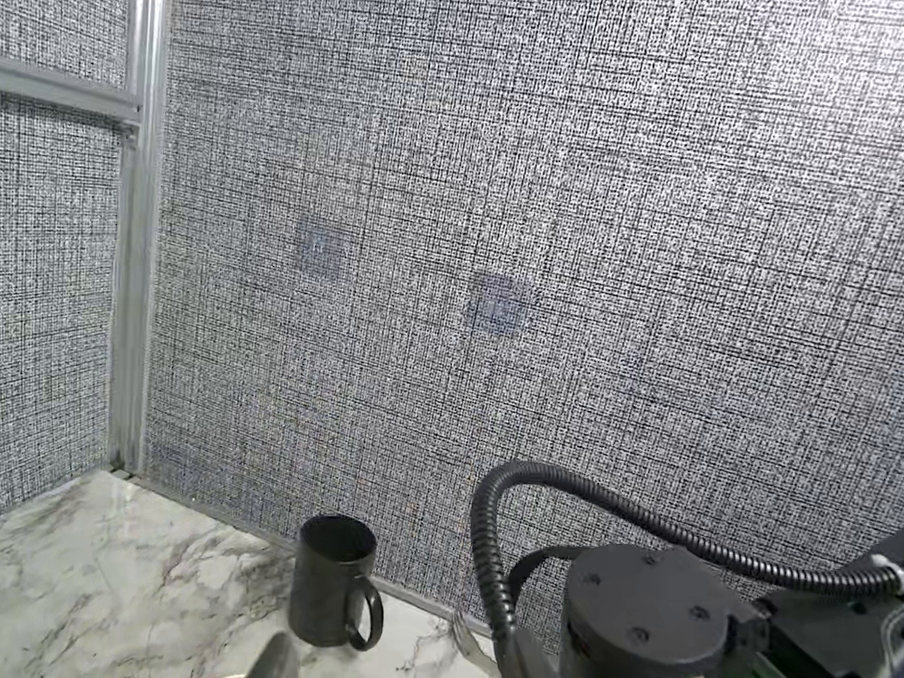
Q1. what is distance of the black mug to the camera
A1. 21 in

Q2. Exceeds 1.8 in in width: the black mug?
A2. yes

